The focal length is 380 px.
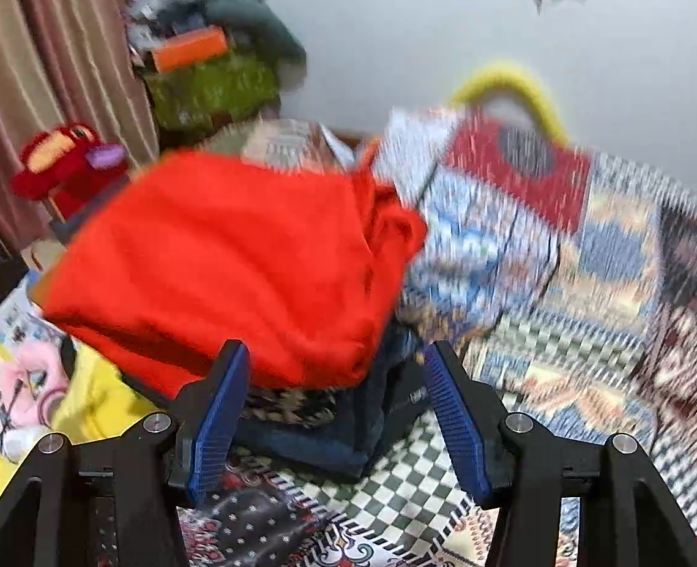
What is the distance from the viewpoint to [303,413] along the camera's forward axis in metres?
0.24

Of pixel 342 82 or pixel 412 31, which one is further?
pixel 342 82

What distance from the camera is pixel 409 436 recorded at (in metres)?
0.35

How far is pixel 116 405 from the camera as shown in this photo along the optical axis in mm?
356

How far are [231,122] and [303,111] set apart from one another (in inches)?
15.64

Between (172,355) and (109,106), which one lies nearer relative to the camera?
(172,355)

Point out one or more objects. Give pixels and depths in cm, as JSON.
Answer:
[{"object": "patchwork quilt", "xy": [590, 292], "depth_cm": 43.2}]

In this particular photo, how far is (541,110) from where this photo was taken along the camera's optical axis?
107.3cm

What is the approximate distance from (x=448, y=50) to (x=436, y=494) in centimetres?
132.0

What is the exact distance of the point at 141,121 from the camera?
1.38 metres

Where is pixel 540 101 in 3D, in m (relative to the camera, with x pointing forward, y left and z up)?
(1.056, -0.661, 0.601)

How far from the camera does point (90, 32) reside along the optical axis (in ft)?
3.38

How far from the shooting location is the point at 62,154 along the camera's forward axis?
2.462ft

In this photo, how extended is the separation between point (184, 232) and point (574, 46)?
1.26m

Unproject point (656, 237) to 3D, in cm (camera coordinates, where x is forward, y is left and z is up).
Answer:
(43.9, -48.0, 5.9)

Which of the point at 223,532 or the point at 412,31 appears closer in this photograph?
the point at 223,532

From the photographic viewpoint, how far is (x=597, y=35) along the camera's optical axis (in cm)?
79.4

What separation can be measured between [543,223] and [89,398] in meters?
0.65
